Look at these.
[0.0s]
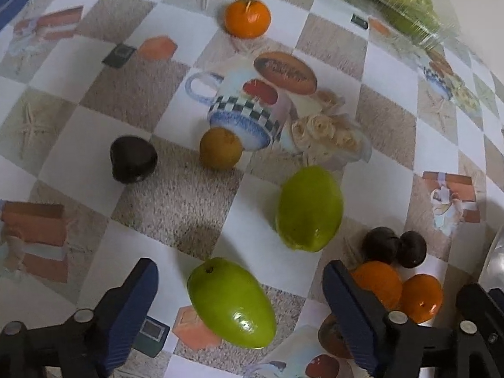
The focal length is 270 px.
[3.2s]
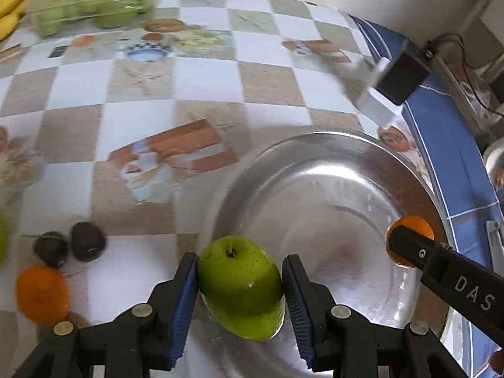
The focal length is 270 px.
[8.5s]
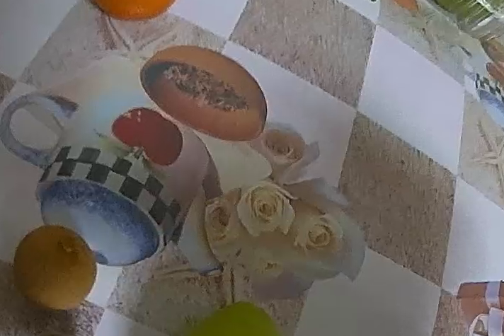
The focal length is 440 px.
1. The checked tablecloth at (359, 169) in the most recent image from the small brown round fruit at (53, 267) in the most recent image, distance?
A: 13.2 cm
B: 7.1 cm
A
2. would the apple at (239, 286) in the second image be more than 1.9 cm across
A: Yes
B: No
A
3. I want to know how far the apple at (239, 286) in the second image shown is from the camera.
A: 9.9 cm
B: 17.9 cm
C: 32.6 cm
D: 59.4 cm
A
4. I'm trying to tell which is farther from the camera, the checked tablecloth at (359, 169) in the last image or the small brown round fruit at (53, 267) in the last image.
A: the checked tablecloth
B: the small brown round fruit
A
